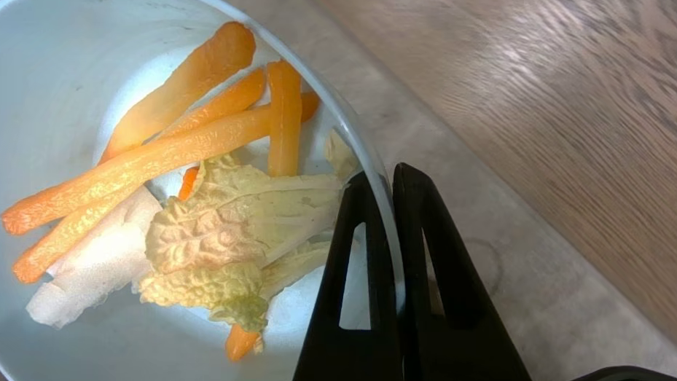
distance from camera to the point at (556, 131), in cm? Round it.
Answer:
68 cm
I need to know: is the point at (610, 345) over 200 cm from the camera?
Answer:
nope
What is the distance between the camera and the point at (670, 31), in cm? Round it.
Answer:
62 cm
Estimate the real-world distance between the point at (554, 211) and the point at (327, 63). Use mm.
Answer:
410 mm
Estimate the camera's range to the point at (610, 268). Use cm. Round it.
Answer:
69 cm
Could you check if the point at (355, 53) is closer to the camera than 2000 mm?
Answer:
yep
